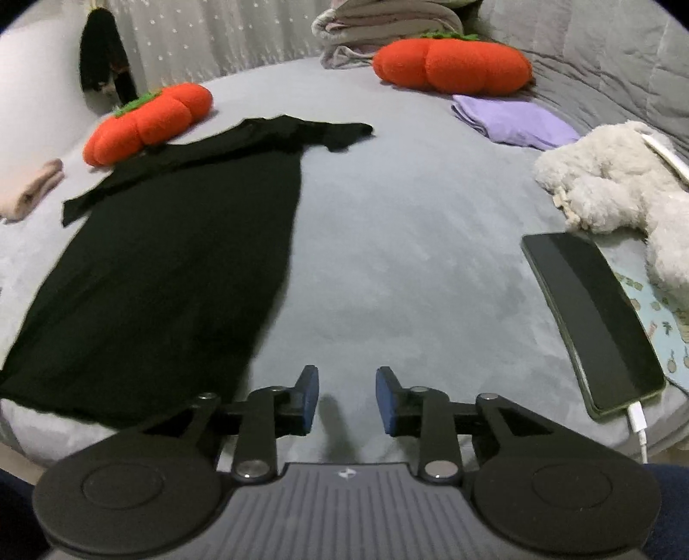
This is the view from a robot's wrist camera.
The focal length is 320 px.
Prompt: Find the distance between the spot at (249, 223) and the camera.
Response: around 309 millimeters

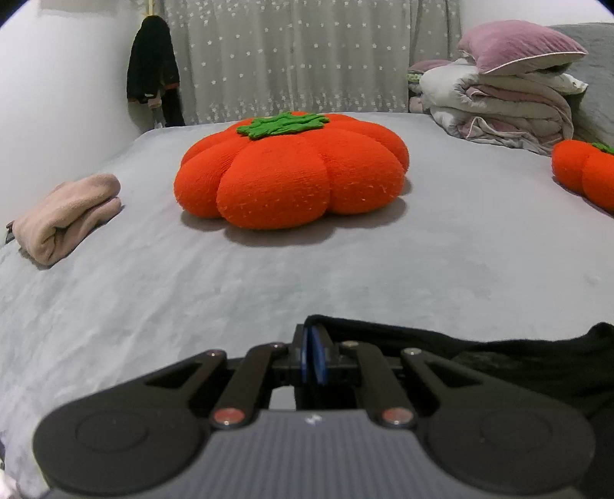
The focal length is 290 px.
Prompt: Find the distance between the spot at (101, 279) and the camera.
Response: around 303 millimeters

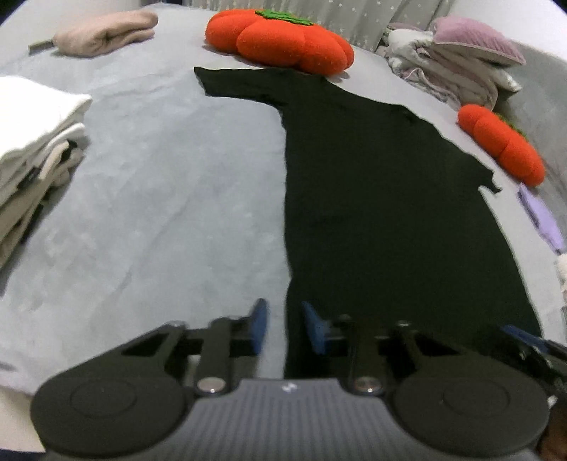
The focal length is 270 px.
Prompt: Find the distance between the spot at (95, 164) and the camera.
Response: around 197 millimeters

